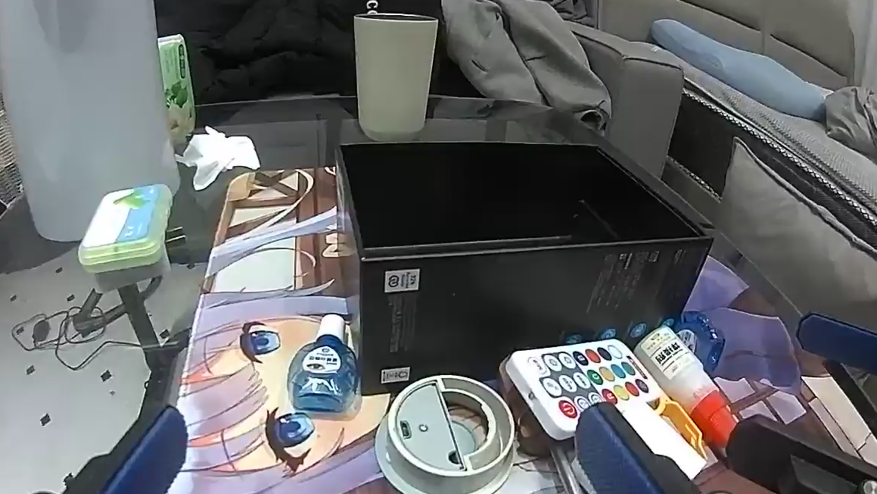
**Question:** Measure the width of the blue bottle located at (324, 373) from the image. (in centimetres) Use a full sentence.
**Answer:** To grasp the blue bottle located at (324, 373), the gripper must open about 2.9 cm.

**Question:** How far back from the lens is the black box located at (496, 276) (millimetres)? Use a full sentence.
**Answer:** In this image, the depth of the black box located at (496, 276) is roughly 175 mm.

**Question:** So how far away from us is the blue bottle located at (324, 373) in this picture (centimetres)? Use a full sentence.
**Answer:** The range from the camera to the blue bottle located at (324, 373) is 19.2 cm.

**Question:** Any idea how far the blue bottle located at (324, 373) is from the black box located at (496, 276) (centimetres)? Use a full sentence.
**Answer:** As the crow flies, the blue bottle located at (324, 373) to the black box located at (496, 276) is 8.1 cm.

